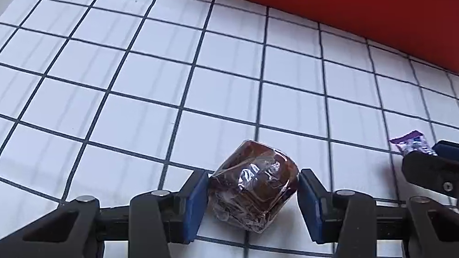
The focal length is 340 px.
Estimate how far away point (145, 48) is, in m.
0.23
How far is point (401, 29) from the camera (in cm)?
28.8
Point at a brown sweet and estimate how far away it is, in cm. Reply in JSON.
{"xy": [252, 185], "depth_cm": 13.7}
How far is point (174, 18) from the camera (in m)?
0.26
